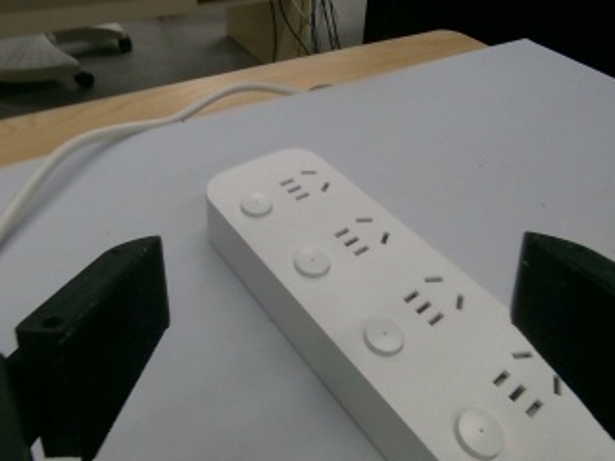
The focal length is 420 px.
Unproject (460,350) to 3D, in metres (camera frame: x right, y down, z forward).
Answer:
(0.055, 0.043, 0.151)

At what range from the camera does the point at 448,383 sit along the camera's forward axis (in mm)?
142

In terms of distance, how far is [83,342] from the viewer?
0.06 m

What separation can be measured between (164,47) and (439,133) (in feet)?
5.74

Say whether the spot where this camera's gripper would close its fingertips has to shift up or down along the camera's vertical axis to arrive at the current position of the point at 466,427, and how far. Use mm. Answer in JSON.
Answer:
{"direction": "down", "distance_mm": 54}

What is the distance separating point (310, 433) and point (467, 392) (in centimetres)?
5.9

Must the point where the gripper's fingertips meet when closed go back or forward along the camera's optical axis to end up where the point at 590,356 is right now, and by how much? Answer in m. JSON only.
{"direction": "back", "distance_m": 0.037}

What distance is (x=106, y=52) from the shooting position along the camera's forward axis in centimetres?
167.2

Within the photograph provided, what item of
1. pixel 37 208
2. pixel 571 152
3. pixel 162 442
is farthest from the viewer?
pixel 571 152

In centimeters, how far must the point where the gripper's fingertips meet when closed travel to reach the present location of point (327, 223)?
7.7

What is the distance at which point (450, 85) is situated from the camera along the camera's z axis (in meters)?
0.36

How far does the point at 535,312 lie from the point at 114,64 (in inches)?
72.62

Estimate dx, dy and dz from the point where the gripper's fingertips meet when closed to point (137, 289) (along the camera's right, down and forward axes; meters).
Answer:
(-0.041, 0.004, -0.031)

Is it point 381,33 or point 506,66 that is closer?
point 506,66

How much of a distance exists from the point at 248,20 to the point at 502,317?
1703 millimetres

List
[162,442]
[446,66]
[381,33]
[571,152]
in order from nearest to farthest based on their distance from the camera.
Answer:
[162,442], [571,152], [446,66], [381,33]

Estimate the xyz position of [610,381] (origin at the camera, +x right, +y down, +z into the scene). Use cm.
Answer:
(5.2, 2.6, 7.3)

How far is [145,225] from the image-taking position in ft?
0.73

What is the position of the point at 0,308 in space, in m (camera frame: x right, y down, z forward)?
(-0.136, 0.035, 0.180)

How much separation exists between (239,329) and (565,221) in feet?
0.67

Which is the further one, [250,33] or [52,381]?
[250,33]

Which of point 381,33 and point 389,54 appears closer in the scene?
point 389,54

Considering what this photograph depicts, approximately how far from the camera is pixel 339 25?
60.33 inches

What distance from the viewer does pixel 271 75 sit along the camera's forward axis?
0.39 m

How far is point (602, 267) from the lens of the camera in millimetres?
79

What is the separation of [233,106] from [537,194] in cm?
22.3

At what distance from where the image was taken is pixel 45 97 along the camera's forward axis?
4.632 ft
